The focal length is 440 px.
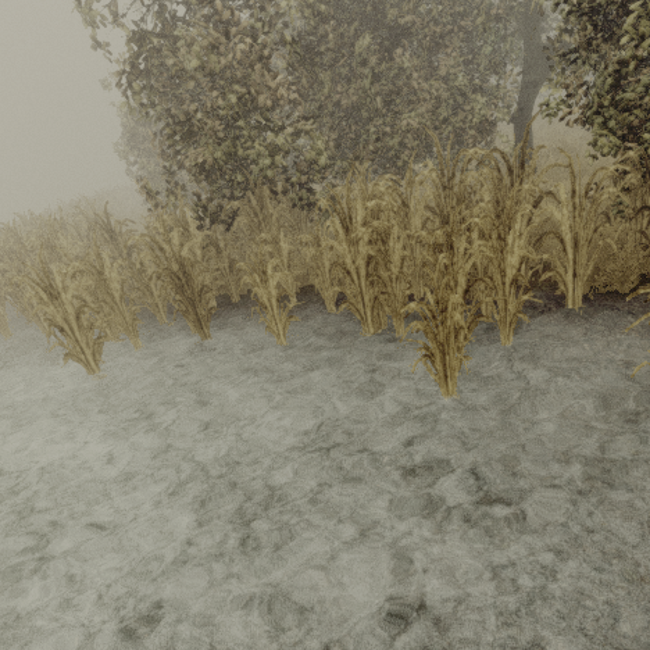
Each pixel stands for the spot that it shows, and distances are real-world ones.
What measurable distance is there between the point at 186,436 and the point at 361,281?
2.70m

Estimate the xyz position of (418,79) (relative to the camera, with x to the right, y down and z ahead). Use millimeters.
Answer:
(1834, -4761, 9243)

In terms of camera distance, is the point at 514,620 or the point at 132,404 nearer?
the point at 514,620

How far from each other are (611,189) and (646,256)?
1.12 meters

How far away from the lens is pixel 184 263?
626 cm

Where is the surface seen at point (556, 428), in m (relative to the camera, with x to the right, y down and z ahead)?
(1.86, 0.85, 3.56)

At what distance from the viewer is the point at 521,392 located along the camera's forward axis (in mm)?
4060

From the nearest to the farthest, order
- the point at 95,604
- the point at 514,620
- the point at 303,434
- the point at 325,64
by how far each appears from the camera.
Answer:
the point at 514,620 → the point at 95,604 → the point at 303,434 → the point at 325,64

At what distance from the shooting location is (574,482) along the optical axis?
9.97 ft

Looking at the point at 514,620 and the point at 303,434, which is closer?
the point at 514,620

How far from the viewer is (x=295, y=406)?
4665 mm

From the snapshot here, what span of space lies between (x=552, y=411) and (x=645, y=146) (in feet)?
10.5

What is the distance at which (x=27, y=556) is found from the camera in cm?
349

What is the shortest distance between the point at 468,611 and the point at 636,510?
4.24 ft

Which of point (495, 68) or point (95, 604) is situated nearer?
point (95, 604)

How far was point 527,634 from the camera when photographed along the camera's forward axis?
87.7 inches

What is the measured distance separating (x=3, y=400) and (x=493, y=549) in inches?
273

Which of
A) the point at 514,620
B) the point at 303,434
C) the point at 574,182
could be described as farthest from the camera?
the point at 574,182

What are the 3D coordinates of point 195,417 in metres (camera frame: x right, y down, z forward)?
(-1.46, 1.06, 4.89)

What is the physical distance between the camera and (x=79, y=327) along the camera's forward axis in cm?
615

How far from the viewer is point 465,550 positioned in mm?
2735

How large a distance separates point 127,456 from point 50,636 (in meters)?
1.87

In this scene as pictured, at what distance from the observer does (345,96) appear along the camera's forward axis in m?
9.07
